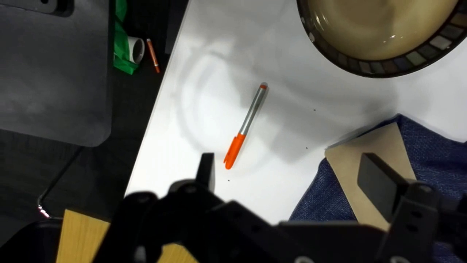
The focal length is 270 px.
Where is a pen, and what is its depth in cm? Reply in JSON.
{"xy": [232, 152], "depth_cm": 39.7}
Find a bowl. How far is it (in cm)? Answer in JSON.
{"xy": [381, 37], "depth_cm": 33.0}
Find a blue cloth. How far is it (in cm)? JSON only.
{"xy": [436, 153], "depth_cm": 39.0}
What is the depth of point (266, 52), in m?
0.348
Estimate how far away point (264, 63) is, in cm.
35.3
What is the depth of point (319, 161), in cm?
40.8
